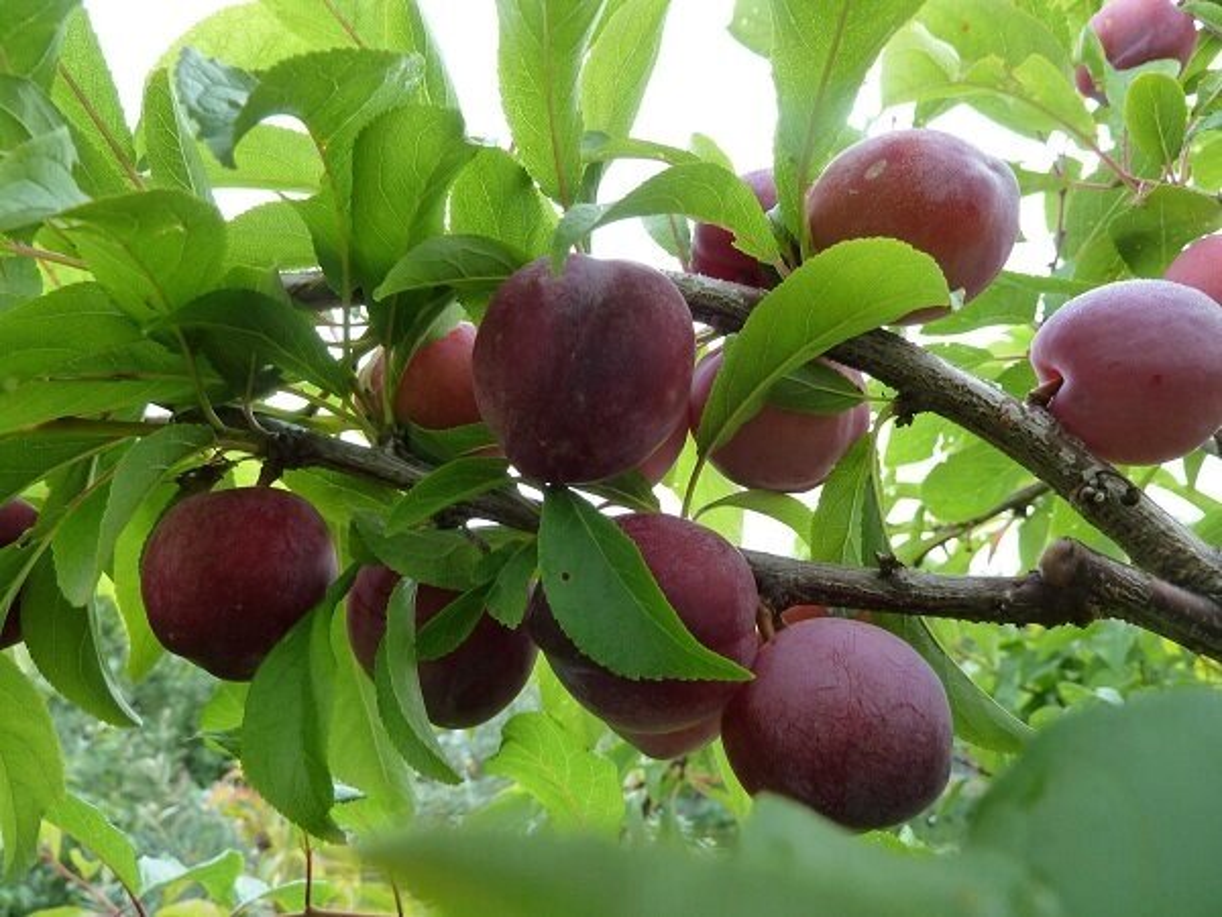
### Straight-line distance, the dark purple fruit at pixel <842, 724> to the green leaf at pixel <296, 720>?
A: 11.0 cm
B: 7.0 cm
C: 17.4 cm
D: 27.4 cm
A

### Looking at the picture, what's the actual width of the dark purple fruit at pixel <842, 724>?
A: 7.9 cm
B: 4.2 cm
B

